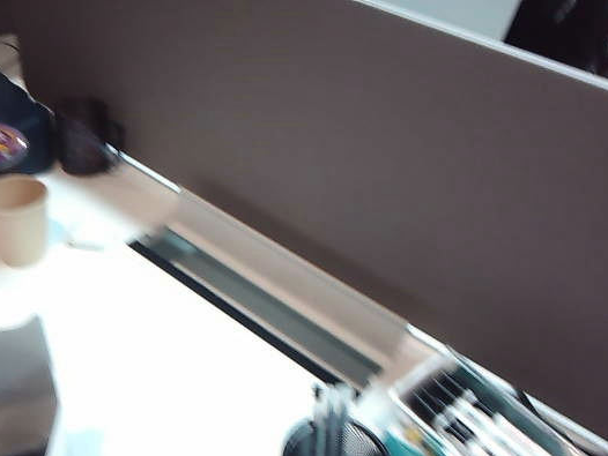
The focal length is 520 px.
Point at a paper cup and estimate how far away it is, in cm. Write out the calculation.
Pixel: (12, 201)
Edge pixels: (10, 174), (10, 264)
Apparent size = 264 − 174 = 90 px
Actual size ≈ 10.8 cm
Depth = focal length × actual size / apparent size = 520 × 10.8 / 90 = 62.4 cm
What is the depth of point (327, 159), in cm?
59.2
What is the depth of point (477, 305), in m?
0.56
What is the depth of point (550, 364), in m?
0.55
